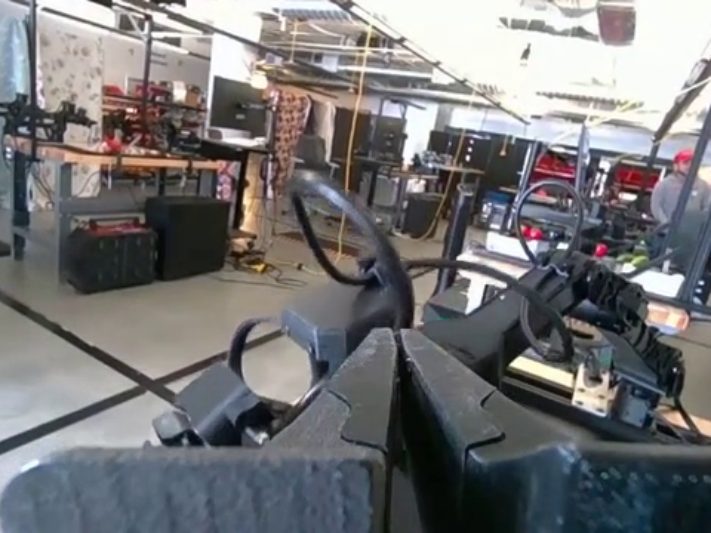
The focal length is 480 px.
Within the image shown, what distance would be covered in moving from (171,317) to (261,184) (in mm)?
2124

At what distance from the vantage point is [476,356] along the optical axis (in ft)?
1.120

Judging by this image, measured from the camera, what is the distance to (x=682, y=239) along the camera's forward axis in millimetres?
1862

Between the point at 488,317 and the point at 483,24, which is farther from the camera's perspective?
the point at 483,24

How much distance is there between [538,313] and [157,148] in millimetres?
3914

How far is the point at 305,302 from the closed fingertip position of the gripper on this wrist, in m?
0.163

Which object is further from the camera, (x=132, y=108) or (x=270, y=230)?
(x=270, y=230)

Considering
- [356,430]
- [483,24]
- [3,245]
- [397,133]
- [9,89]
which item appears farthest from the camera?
[397,133]

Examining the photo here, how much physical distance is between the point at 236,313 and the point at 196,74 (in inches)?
117.00

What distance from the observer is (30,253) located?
3515 millimetres

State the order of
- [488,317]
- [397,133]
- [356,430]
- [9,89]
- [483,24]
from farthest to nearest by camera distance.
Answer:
1. [397,133]
2. [483,24]
3. [9,89]
4. [488,317]
5. [356,430]

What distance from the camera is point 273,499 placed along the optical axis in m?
0.035

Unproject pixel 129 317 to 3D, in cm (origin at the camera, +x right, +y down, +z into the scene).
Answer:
(-132.6, 30.0, 280.3)

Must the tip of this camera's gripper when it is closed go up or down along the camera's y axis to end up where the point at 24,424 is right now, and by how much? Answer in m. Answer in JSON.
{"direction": "down", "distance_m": 0.560}

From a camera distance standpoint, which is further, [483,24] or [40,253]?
[483,24]

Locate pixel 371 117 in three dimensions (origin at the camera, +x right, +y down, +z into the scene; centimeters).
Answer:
(17.0, -163.8, 529.1)

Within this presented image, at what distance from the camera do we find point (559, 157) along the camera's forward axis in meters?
4.781

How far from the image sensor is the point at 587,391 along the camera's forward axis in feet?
2.515

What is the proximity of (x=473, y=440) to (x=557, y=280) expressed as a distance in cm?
40.2

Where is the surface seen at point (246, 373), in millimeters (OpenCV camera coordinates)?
(-544, 536, 2391)

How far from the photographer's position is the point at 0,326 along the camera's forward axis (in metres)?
2.434

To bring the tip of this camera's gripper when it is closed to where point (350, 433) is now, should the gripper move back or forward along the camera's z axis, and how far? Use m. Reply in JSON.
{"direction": "back", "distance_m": 0.048}

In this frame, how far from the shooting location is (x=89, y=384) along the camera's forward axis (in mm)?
2069

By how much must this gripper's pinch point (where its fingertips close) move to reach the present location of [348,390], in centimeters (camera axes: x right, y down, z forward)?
(-1.1, -0.1, -3.6)

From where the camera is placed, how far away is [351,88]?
17.531 feet

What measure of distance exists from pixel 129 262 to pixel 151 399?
1489 mm

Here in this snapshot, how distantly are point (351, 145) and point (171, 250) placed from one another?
2530mm
